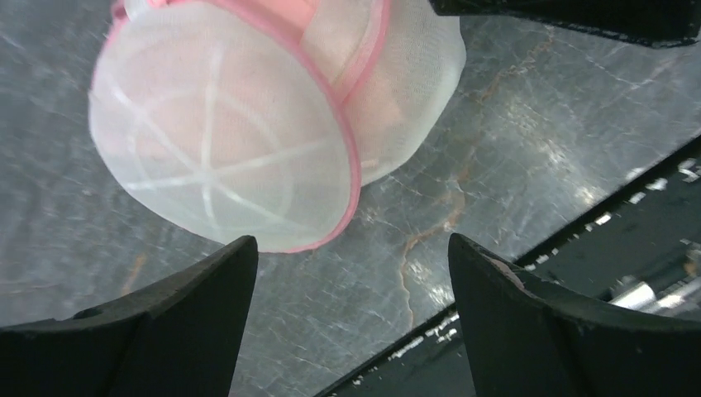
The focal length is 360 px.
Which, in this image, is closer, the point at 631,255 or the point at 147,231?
the point at 631,255

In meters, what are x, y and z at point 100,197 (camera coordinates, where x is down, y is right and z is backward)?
(-0.002, -0.194, -0.269)

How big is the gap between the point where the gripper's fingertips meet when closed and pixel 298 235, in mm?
74

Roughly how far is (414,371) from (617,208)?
0.546ft

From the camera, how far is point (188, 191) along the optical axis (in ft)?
0.630

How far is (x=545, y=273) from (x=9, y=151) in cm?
40.1

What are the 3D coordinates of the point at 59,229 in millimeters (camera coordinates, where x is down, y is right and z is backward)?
(24, -236, -282)

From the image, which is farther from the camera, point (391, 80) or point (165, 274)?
point (165, 274)

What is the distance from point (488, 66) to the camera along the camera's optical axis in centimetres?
20.7

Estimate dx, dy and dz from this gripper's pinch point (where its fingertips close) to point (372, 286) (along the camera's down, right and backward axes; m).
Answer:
(0.041, 0.013, -0.095)

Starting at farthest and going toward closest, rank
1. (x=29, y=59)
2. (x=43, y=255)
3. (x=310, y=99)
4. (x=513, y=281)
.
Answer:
(x=43, y=255) → (x=29, y=59) → (x=310, y=99) → (x=513, y=281)

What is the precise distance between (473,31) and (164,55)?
16.5 centimetres

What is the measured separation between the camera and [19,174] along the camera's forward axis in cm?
27.9

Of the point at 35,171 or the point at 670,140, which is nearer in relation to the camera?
the point at 670,140

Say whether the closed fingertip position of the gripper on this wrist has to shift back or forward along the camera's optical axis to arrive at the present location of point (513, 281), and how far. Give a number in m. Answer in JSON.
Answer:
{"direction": "back", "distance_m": 0.055}

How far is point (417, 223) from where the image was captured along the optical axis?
23.1cm

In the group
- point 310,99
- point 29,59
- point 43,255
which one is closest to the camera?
point 310,99

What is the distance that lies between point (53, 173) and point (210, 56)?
0.204 m

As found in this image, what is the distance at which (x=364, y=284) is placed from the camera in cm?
24.5

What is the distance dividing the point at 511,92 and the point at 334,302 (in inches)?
6.95

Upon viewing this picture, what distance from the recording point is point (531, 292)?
0.286 feet

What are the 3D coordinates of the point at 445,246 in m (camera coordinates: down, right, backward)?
(0.030, 0.057, -0.230)

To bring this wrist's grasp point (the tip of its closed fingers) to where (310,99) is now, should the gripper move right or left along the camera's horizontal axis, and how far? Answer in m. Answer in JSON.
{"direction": "left", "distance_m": 0.019}

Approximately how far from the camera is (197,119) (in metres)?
0.174

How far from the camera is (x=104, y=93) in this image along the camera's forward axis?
0.183 m

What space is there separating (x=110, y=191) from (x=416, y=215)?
227 millimetres

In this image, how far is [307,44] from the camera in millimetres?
168
